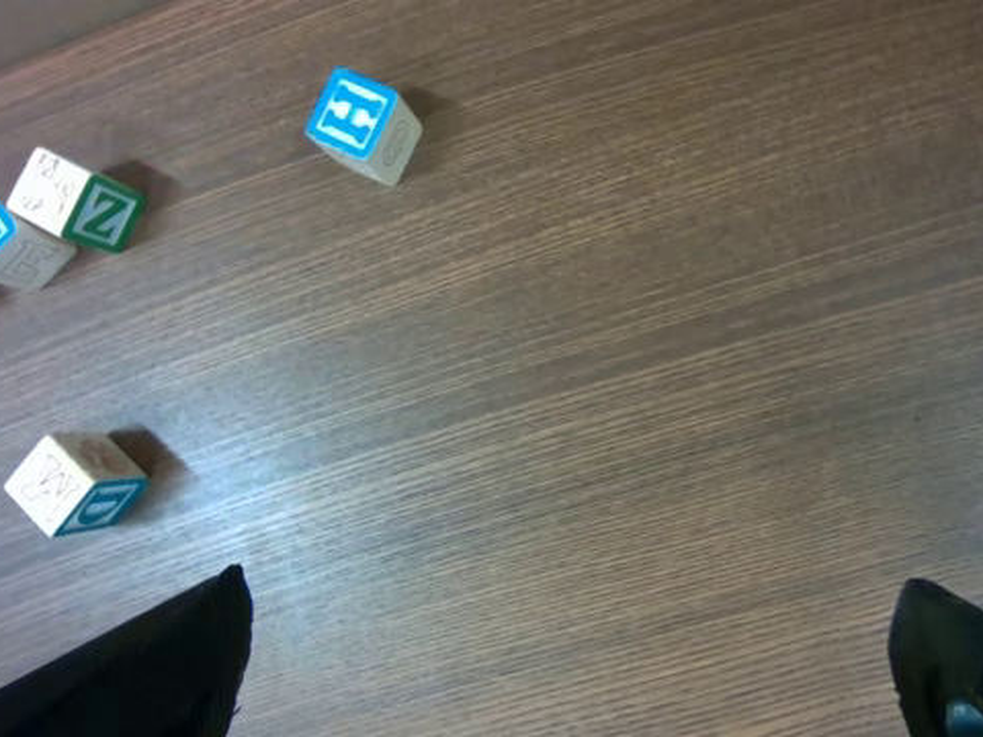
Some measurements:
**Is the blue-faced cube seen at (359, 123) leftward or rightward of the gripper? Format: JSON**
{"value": "left"}

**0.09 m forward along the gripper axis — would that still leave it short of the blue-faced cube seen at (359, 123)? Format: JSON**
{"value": true}

